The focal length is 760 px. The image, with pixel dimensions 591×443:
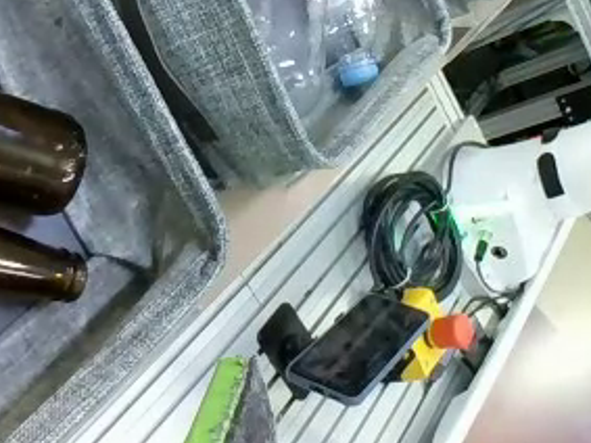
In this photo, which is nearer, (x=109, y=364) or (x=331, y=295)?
(x=109, y=364)

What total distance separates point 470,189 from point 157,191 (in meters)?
0.617

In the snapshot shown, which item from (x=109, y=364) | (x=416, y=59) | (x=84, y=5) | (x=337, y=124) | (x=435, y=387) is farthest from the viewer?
(x=435, y=387)

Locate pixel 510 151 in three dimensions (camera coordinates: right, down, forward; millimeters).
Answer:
(277, -88, 947)

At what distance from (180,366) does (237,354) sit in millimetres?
66

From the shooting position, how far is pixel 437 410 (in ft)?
2.871

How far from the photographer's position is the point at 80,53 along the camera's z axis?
39.7 centimetres

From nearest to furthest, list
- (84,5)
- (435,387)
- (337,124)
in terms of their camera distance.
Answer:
(84,5), (337,124), (435,387)

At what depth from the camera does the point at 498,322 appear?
3.288 ft

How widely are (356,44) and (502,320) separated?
548mm

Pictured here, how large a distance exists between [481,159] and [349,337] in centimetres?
40.0

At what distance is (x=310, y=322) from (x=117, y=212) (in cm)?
37.5

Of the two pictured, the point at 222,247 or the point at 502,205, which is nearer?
the point at 222,247

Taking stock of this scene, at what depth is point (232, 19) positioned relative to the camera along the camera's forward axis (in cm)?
40.5

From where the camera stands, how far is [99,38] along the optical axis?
381 millimetres

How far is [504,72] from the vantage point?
2364mm

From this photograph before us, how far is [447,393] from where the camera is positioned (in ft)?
2.941

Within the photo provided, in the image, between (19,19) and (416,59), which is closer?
(19,19)

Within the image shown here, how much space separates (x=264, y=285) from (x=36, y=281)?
1.236ft

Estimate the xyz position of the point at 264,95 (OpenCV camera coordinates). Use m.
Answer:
(-0.018, -0.071, 0.421)

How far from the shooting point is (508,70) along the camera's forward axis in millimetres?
2351

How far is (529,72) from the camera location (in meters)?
2.327

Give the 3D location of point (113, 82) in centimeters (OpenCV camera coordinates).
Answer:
(-9.8, -7.3, 39.3)
